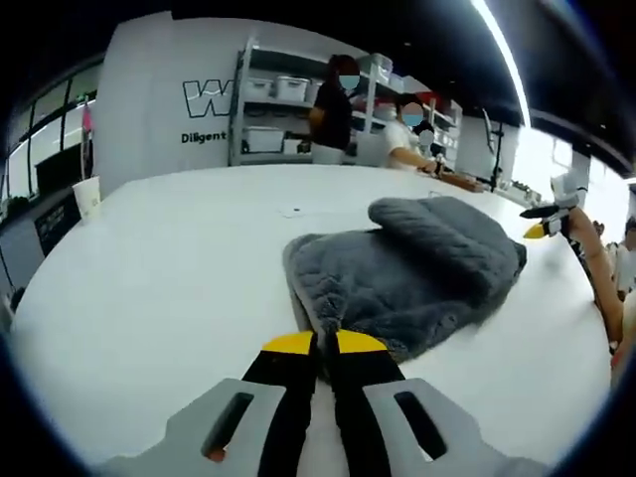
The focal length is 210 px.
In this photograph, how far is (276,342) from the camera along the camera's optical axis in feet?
0.294

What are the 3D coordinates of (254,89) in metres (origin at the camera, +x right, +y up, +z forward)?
(-0.653, 1.452, 1.608)

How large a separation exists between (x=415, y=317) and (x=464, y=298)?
5.7 cm

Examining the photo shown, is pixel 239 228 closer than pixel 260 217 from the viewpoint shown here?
Yes

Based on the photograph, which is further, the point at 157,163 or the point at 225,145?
the point at 225,145

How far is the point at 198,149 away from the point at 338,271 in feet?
8.184

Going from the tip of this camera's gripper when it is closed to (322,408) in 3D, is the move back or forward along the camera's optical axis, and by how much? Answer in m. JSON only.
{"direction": "back", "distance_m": 0.042}

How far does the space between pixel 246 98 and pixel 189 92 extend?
86.7cm

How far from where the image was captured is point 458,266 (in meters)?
0.146

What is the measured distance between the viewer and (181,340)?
105 mm

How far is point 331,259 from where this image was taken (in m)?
0.177

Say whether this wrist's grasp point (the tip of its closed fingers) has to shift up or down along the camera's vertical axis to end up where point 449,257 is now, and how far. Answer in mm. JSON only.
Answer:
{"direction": "up", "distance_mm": 34}

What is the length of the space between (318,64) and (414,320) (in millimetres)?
2525

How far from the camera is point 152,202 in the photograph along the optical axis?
343 millimetres

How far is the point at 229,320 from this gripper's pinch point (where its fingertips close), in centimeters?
6.4

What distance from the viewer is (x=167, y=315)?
0.120m

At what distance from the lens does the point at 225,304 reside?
0.143 metres

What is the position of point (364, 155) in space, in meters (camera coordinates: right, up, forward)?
(0.364, 0.712, 1.686)

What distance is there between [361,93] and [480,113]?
3629 mm

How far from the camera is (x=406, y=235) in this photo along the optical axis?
18.8cm

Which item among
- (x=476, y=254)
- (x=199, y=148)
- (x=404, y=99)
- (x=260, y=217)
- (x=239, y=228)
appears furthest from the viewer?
(x=199, y=148)

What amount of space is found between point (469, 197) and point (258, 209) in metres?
0.938

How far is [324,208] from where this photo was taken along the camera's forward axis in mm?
368

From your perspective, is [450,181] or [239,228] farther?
[450,181]

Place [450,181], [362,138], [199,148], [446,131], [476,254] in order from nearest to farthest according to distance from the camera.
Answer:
[476,254]
[450,181]
[362,138]
[199,148]
[446,131]

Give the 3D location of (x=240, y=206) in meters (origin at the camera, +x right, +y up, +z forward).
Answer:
(-0.140, 0.056, 0.343)

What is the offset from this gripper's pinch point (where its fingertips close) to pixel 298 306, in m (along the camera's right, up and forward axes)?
(-0.015, 0.000, 0.027)
